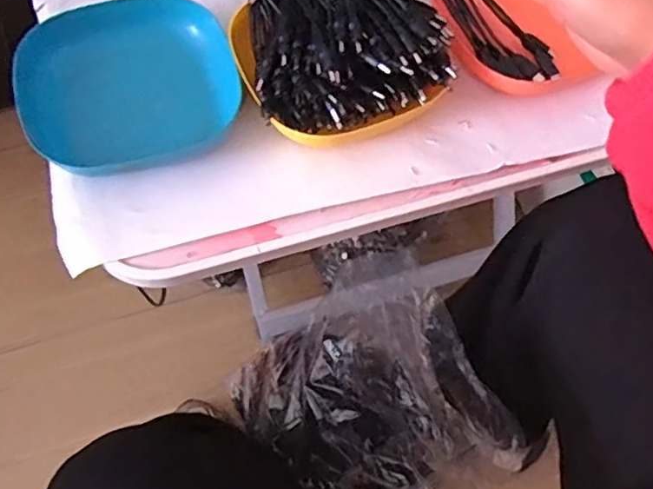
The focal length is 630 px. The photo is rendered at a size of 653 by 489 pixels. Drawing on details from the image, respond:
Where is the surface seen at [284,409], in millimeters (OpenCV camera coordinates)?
(-47, 185, 707)

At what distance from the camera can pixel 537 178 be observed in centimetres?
42.0

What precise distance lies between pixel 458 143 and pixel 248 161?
143mm

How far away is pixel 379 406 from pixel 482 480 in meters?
0.29

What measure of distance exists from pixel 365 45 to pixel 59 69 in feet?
0.67

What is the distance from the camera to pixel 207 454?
0.44m

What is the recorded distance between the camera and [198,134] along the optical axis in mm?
419

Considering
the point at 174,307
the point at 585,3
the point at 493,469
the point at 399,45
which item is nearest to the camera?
the point at 585,3

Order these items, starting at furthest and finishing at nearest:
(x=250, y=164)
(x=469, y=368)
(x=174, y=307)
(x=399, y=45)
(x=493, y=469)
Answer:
(x=174, y=307)
(x=493, y=469)
(x=469, y=368)
(x=250, y=164)
(x=399, y=45)

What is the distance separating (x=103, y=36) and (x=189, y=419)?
0.27 m

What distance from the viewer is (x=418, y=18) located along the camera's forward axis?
38.5cm

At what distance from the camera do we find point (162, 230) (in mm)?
388

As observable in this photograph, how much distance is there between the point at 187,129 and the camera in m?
0.42

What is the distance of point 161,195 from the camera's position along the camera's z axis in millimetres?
397

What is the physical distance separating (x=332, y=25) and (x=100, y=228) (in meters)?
0.19

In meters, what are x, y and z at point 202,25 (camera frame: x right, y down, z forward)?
(-0.088, -0.155, 0.444)

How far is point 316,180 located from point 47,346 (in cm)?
68.8

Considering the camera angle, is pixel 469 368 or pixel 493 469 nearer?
pixel 469 368

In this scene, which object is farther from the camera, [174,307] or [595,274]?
[174,307]

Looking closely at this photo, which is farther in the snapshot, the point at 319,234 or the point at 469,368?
the point at 469,368

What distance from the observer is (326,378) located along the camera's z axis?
66.1 centimetres

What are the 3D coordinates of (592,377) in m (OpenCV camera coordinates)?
(0.182, 0.091, 0.430)

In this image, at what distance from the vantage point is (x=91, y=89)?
1.371 feet
